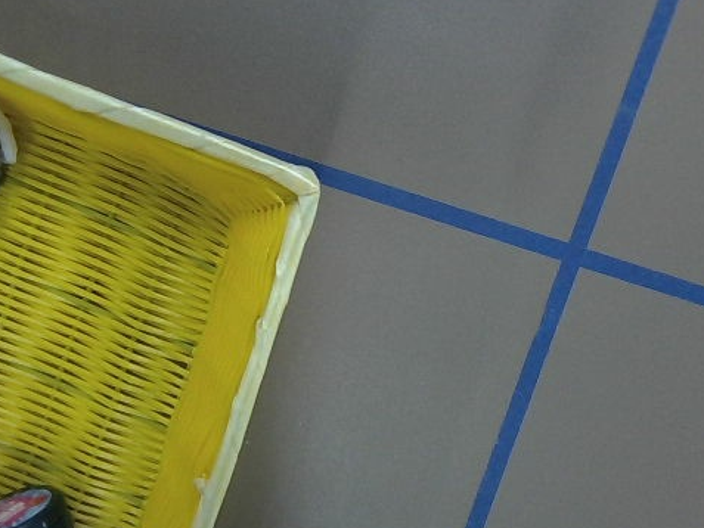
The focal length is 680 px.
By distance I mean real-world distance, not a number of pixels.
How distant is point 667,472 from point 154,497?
27.9cm

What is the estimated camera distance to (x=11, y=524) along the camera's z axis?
0.321 meters

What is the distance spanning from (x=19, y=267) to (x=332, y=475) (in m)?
0.198

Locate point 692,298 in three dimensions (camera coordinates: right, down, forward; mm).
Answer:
(183, 19, 366)

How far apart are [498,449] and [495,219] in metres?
0.126

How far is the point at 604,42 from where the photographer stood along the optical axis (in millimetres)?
351

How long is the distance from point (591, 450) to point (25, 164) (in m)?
0.336

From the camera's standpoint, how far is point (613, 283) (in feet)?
1.197

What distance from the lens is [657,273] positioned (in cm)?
36.5

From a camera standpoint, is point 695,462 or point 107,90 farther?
point 695,462

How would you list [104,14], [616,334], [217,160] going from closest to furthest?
[217,160] → [104,14] → [616,334]

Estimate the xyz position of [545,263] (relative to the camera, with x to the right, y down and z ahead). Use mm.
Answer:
(103, 0, 363)

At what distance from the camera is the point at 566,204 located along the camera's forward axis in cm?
36.0

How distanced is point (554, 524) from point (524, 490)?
1.02 inches

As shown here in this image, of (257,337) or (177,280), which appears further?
(177,280)

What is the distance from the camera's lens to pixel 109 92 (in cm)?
35.0

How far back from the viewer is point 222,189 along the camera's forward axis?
313mm

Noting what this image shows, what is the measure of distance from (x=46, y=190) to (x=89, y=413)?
118 millimetres

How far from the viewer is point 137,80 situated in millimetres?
349

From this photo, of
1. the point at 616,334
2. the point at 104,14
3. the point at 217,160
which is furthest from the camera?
the point at 616,334

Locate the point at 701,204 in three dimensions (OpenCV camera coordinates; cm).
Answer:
(18.5, -3.2, 36.1)

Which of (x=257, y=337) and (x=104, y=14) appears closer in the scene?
(x=257, y=337)

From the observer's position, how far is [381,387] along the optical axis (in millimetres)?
368
